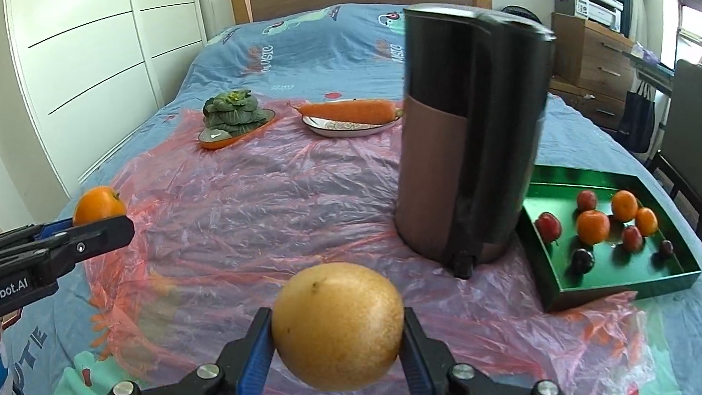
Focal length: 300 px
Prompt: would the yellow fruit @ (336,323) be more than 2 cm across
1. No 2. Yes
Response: 2

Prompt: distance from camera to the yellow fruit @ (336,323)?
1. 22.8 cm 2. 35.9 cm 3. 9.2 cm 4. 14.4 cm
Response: 3

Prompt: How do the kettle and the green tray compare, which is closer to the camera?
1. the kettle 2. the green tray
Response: 1

